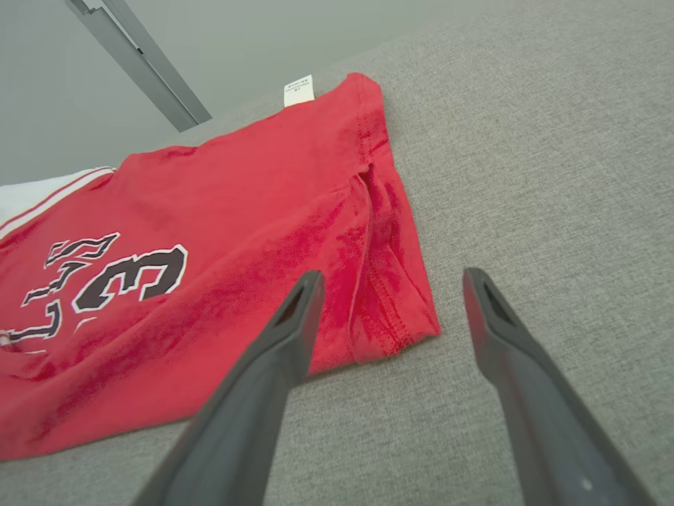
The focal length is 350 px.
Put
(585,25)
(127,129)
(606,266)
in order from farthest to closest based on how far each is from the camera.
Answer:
(127,129) → (585,25) → (606,266)

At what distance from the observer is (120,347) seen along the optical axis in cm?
18.5

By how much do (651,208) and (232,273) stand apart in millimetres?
197

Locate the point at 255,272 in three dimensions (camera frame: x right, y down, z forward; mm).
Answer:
(-41, 10, 184)

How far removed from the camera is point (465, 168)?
18.5 cm

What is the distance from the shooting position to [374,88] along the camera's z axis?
0.243 m

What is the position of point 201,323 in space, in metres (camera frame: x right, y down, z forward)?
(-0.068, 0.036, 0.185)

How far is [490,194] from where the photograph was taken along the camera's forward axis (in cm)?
16.8

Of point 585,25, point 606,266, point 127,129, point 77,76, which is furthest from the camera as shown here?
point 127,129

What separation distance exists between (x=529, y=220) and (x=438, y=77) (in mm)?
153

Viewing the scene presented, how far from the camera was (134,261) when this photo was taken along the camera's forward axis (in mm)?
241

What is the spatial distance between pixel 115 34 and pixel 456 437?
2.422 feet

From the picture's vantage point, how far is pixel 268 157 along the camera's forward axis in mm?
256

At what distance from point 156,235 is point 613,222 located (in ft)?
0.874

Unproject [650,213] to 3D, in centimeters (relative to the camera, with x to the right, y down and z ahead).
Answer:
(13.4, -1.7, 13.2)

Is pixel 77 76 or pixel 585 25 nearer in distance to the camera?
pixel 585 25

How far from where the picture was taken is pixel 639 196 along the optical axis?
0.451ft

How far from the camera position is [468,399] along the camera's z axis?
0.405 feet

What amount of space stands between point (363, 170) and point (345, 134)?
39 mm

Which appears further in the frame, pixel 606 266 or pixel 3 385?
pixel 3 385

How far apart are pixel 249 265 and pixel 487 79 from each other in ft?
0.650

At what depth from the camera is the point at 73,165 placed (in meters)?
0.738

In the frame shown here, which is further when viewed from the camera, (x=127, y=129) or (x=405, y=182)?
(x=127, y=129)
